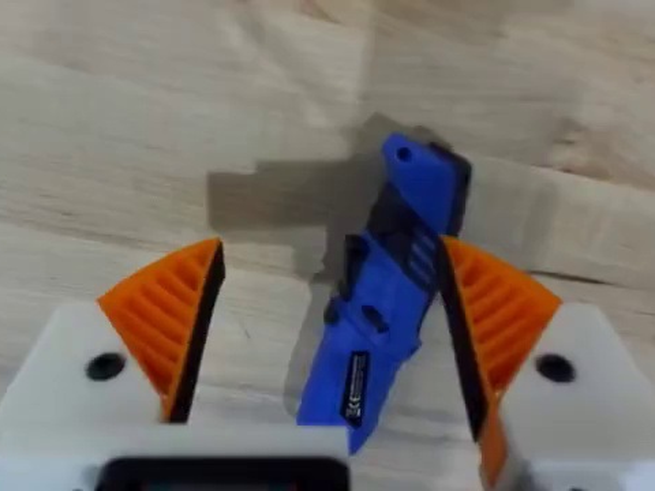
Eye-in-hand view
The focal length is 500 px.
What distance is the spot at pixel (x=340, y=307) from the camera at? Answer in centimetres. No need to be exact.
26 centimetres
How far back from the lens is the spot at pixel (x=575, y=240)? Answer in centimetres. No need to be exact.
28 centimetres
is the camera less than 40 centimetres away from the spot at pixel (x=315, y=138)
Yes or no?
Yes
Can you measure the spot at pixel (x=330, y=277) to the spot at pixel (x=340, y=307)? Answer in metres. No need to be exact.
0.03 metres
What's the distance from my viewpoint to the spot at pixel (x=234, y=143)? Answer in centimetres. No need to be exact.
26 centimetres
